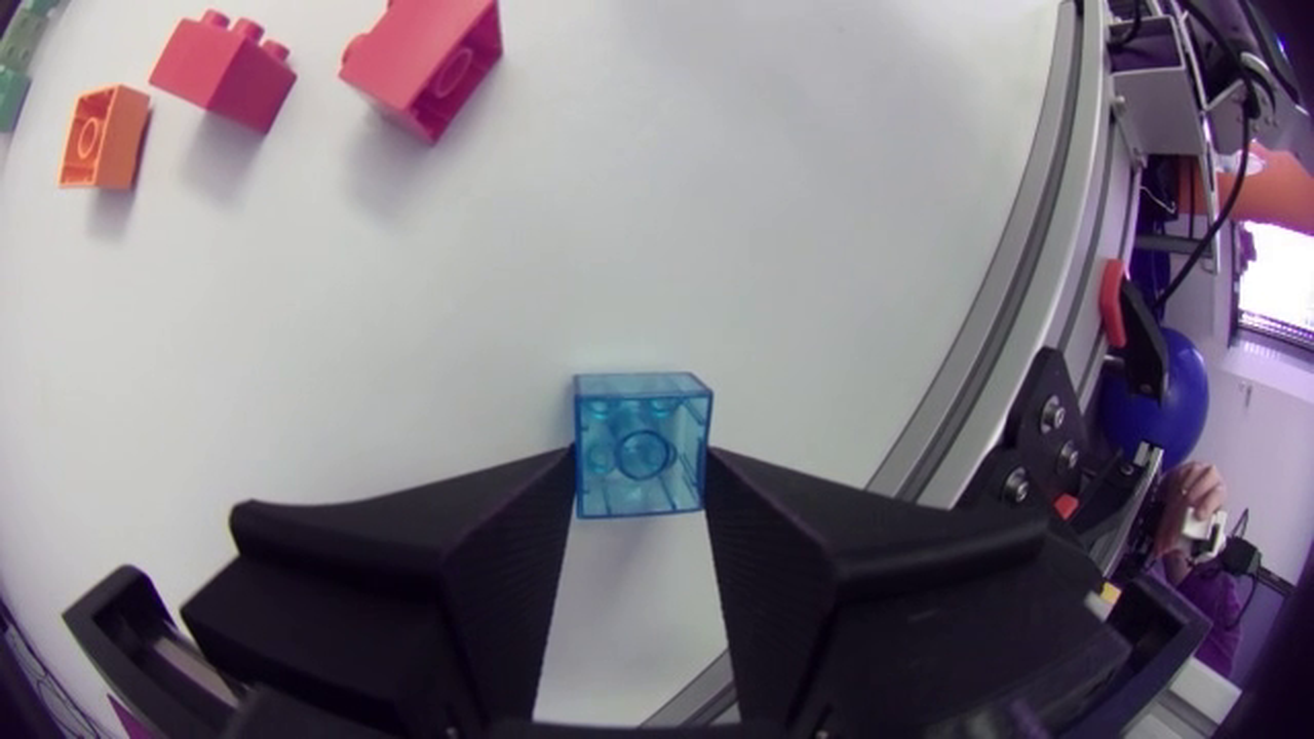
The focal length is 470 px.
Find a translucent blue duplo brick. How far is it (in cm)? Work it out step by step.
Location: (641, 444)
Edge pixels: (573, 445), (707, 445)
Size in the image = 707 - 573 = 134 px
Real size ≈ 3.1 cm
Distance from the camera = focal length · real size / size in the image = 470 · 3.1 / 134 = 10.9 cm
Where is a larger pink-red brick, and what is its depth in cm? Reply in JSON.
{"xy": [421, 58], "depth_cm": 7.2}
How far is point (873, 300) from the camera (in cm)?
14.1
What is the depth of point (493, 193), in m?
0.11
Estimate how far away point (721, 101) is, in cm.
11.8
